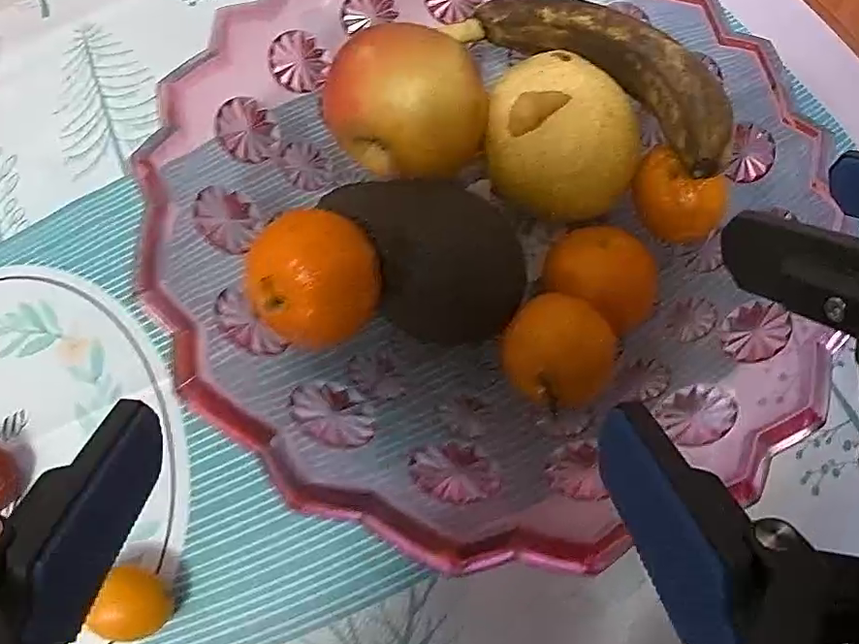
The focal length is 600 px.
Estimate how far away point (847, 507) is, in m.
0.182
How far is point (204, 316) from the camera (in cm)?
18.1
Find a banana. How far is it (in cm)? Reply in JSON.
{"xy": [653, 69], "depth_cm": 21.0}
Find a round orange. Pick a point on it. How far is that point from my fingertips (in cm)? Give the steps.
Where the fingertips would meet: pixel (371, 402), depth ≈ 13.1 cm
Round orange: pixel (556, 344), depth ≈ 18.0 cm
Ahead = object depth − fingertip depth = 18.0 − 13.1 = 4.9 cm
Right of the fingertips ≈ 5.8 cm
Down from the fingertips ≈ -0.4 cm
Straight-line distance = √(ahead² + right² + down²) = √(4.9² + 5.8² + (-0.4)²) = 7.6 cm
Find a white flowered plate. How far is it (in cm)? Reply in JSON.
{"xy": [23, 358], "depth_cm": 24.0}
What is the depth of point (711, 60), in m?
0.231
